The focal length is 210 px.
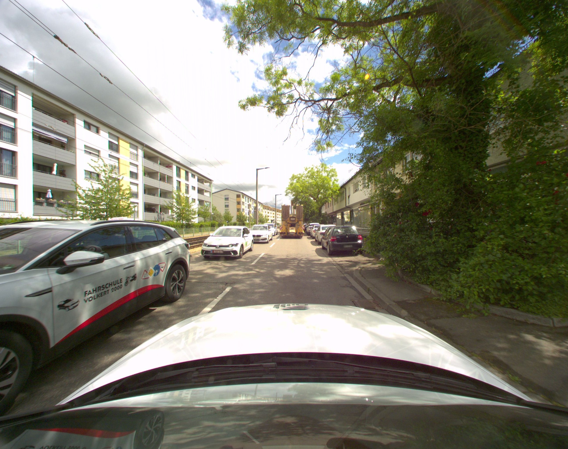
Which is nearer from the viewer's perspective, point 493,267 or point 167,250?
point 493,267

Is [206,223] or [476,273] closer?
[476,273]

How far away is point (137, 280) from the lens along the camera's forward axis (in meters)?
3.20

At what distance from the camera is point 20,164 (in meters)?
17.8

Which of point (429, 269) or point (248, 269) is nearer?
point (429, 269)

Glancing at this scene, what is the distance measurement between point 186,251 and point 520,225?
6.18 metres

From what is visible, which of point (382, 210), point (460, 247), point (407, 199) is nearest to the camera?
point (460, 247)

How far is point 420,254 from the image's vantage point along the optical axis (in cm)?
476

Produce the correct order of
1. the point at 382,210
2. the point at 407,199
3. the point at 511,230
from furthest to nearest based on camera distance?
the point at 382,210 → the point at 407,199 → the point at 511,230

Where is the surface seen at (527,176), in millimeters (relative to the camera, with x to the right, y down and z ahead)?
(4337, -832, 3853)

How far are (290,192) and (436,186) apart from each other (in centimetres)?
3298

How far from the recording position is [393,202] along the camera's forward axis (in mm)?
5669

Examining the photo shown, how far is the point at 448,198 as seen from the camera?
15.3 ft

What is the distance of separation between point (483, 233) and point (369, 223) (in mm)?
2371

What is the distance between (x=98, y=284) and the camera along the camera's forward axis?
2.52 m

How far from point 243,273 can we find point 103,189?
81.5 feet

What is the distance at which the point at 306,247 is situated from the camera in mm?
13911

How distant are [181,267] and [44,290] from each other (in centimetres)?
245

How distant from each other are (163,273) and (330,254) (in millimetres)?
8121

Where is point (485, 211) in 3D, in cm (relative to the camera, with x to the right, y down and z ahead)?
(428, -25, 461)

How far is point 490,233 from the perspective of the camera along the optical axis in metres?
3.69

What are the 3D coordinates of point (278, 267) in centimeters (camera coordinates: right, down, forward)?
(-33, 156, 759)

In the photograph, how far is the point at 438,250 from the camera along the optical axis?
458cm
